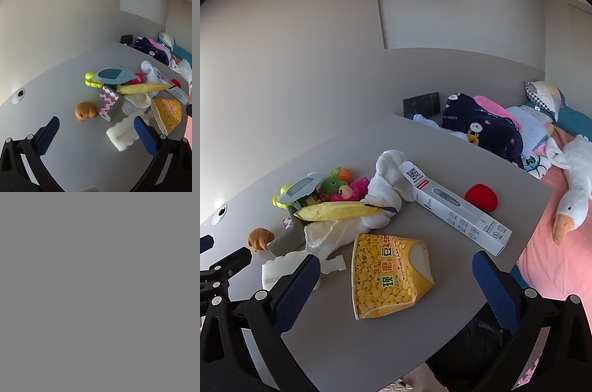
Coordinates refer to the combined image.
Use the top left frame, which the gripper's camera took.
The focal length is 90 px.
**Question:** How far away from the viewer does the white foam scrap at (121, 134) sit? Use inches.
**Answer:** About 5.8 in

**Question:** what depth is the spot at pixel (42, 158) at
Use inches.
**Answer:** About 5.1 in

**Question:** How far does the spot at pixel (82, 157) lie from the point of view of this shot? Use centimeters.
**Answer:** About 14.1 cm

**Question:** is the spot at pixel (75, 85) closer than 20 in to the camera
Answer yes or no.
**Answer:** Yes

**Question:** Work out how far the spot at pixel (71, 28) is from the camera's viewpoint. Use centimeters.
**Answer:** About 26.3 cm

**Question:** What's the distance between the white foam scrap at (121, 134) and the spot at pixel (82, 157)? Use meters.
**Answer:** About 0.085 m

